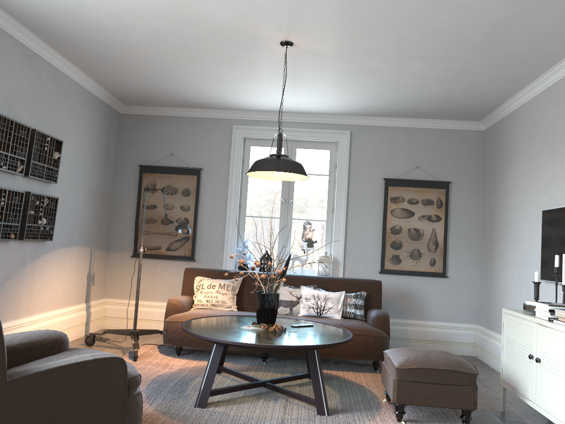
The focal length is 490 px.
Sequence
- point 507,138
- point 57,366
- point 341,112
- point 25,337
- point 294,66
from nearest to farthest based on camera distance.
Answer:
point 57,366
point 25,337
point 294,66
point 507,138
point 341,112

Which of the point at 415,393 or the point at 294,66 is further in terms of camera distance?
the point at 294,66

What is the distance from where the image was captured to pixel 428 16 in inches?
131

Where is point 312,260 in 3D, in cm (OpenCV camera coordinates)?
(36, 63, 590)

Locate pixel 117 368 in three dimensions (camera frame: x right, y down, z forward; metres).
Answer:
(-0.79, 0.76, 2.34)

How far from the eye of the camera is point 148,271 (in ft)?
19.5

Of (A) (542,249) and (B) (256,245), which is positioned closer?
(A) (542,249)

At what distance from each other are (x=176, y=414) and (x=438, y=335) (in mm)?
3568

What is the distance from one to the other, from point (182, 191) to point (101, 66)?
1.79 m

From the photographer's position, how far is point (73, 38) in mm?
4085

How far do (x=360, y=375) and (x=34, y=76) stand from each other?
3878 millimetres

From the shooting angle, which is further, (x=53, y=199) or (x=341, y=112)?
(x=341, y=112)

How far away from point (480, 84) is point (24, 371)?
4282 millimetres

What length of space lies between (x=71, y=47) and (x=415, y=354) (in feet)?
12.4

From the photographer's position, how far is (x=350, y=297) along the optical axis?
5016 mm

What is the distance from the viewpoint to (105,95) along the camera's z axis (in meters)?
5.58

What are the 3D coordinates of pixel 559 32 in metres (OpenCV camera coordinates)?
(1.95, -1.24, 3.44)

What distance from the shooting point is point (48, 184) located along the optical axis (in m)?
4.55

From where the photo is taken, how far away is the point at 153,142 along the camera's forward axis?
608 centimetres

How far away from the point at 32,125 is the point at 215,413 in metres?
2.89

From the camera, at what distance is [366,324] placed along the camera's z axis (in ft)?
15.4

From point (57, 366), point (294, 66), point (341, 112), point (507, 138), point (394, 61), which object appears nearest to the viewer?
point (57, 366)

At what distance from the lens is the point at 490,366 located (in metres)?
5.13
